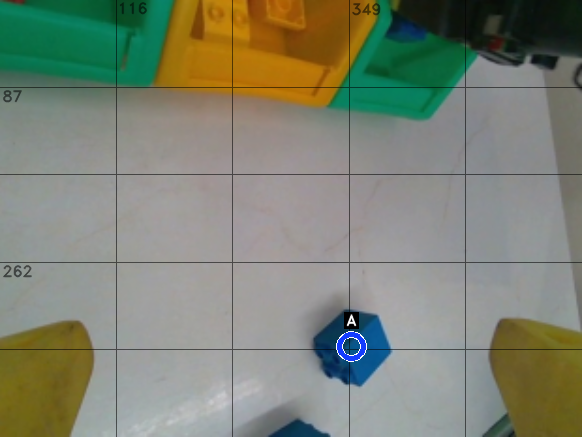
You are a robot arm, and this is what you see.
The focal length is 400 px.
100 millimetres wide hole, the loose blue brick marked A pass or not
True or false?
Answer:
True
